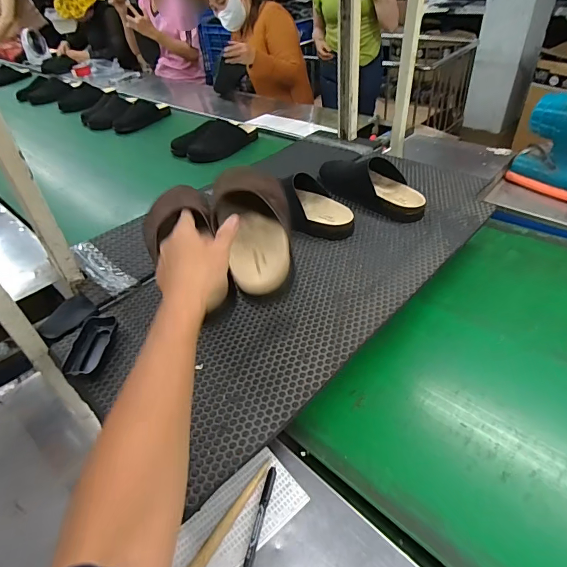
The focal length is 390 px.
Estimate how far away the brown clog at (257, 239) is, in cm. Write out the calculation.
Opposite edges: (243, 166), (262, 297)
Real size ≈ 17.5 cm
Size in pixels = √((262 - 243)² + (297 - 166)²) = 132 px
Depth = focal length × real size / size in pixels = 390 × 17.5 / 132 = 51.7 cm
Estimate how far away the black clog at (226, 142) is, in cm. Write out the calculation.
Opposite edges: (187, 157), (257, 131)
Real size ≈ 24.4 cm
Size in pixels = √((257 - 187)² + (157 - 131)²) = 75 px
Depth = focal length × real size / size in pixels = 390 × 24.4 / 75 = 126.9 cm
